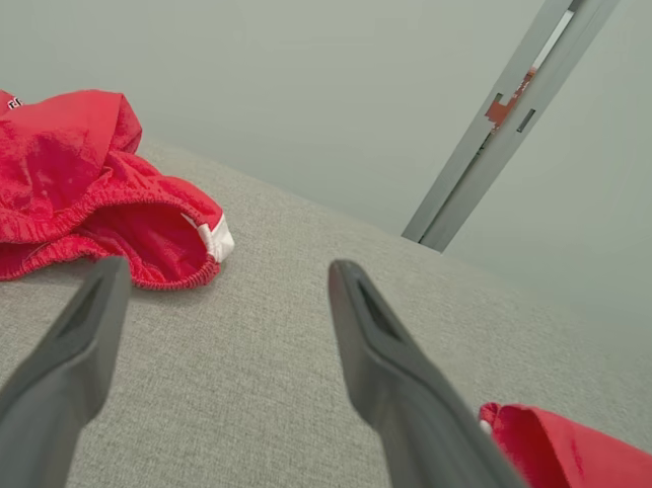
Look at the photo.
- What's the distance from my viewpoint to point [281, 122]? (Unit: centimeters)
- approximately 77.3 centimeters
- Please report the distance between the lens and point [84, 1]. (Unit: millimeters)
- approximately 679 millimeters
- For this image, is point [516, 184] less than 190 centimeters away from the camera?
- yes
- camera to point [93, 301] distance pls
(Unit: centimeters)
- approximately 8.6 centimeters
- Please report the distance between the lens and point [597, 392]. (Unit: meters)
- approximately 0.413 meters
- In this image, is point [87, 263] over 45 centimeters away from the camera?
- no
